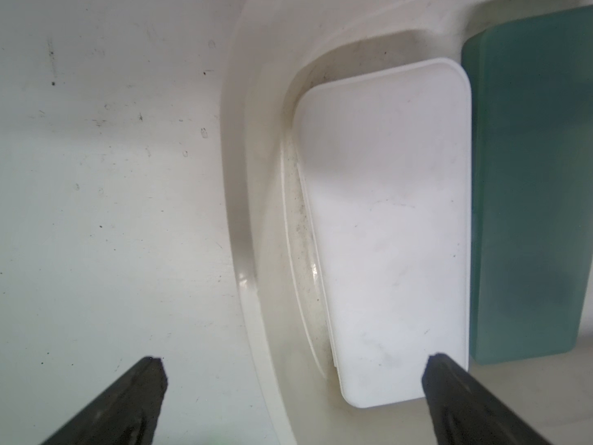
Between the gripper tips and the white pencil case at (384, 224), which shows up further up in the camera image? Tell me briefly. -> In the camera image, the white pencil case at (384, 224) appears further up.
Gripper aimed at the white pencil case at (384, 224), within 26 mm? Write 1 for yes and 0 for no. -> 0
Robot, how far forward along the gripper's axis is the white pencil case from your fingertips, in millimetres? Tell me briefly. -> 73 mm forward.
